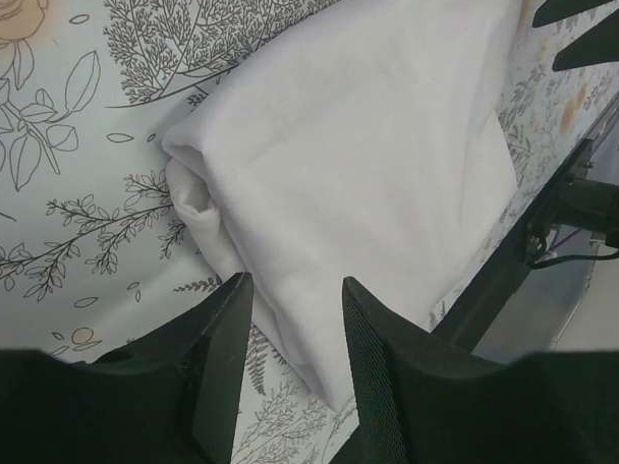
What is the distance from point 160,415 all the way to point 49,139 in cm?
10.7

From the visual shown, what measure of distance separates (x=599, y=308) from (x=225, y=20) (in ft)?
4.321

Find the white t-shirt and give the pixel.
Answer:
(367, 139)

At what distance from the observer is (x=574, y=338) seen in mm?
1067

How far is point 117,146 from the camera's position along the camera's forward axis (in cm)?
13.8

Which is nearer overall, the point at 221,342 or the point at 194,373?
the point at 194,373

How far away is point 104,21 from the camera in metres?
0.124

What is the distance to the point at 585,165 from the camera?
56.8 cm

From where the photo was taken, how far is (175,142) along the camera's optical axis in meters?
0.139

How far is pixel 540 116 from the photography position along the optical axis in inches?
16.12

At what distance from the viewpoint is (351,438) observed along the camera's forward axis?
0.333 m

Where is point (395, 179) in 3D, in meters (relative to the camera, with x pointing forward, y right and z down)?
(0.218, 0.047, -0.028)

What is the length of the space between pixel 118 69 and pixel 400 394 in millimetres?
131

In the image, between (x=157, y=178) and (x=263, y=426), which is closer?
(x=157, y=178)

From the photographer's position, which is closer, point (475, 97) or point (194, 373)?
point (194, 373)

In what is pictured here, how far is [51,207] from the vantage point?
129mm

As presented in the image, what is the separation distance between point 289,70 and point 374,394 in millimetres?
122

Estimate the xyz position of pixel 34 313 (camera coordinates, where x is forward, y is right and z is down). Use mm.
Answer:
(135, -96, 29)
